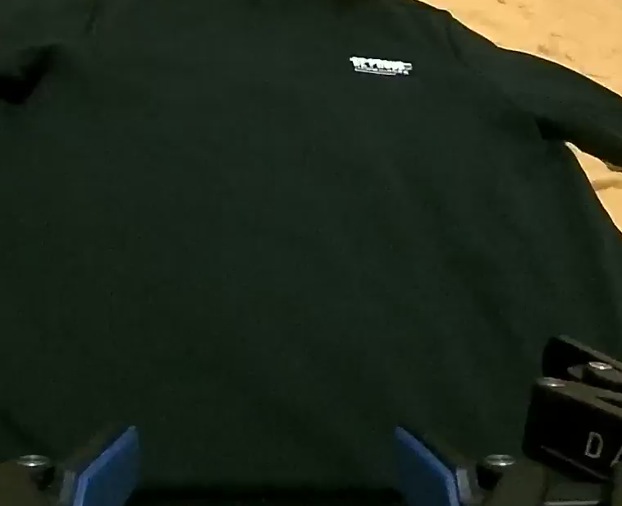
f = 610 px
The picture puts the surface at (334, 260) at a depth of 14.8 inches.
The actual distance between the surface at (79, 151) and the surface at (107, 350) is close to 7.1 inches.
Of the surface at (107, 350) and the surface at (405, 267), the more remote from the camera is the surface at (405, 267).
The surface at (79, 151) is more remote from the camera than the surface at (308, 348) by 3.5 inches.
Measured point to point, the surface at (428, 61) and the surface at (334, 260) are 13.9 inches apart.
